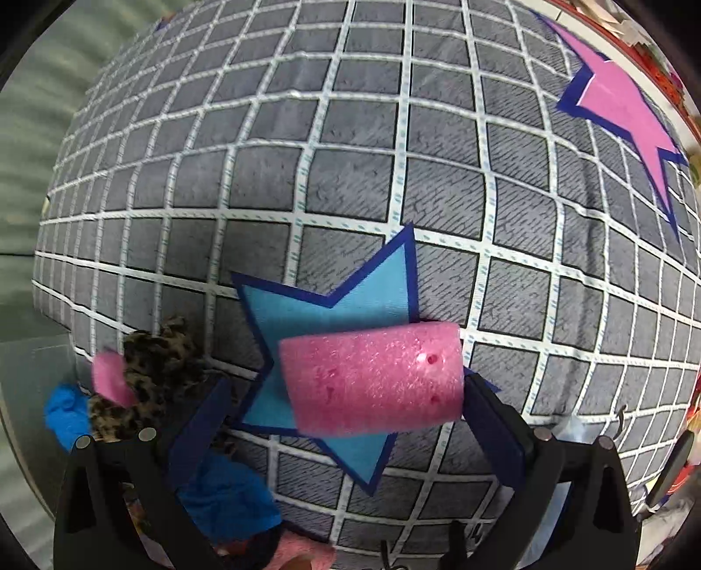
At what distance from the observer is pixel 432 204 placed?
4.47 inches

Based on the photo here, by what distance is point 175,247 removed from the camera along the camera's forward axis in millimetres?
133

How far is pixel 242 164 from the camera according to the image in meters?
0.125

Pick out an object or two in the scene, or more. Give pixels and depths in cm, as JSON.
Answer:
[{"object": "grey grid-marked mat", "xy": [351, 184], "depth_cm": 11.8}]

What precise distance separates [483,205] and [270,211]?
0.338ft

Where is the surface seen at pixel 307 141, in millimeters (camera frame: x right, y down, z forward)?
(-19, -80, 119)

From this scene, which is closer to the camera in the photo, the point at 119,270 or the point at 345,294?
the point at 345,294

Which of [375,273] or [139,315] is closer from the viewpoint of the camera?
[375,273]

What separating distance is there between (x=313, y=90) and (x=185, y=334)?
6.16 inches

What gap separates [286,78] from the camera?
4.77 inches

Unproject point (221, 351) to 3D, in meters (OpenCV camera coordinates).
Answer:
(-0.065, 0.028, 0.131)

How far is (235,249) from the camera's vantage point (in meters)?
0.128

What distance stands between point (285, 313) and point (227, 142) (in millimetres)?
105

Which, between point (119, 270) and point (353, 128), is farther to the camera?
point (119, 270)

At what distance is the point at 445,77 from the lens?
109mm

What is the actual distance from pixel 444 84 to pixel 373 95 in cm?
4.3

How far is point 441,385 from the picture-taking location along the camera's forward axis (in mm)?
96

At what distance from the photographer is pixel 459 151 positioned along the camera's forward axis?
0.360 ft
